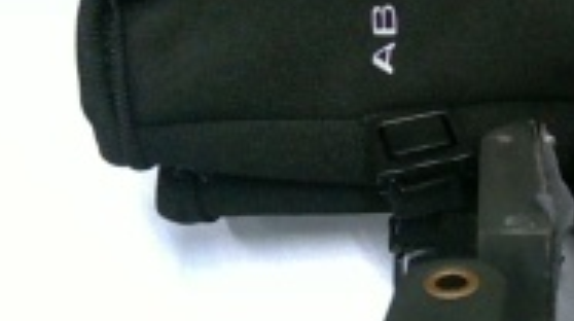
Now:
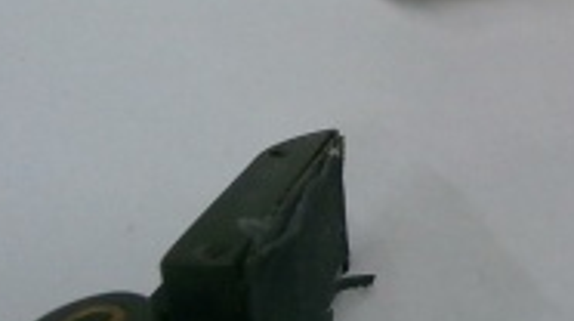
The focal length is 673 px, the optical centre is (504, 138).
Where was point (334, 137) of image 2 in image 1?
on the gripper
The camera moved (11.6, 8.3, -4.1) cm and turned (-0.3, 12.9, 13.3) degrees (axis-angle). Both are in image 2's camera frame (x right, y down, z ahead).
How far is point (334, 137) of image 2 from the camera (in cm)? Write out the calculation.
In image 1: it moves with the camera, so can't triangulate
Estimated depth: about 9.3 cm
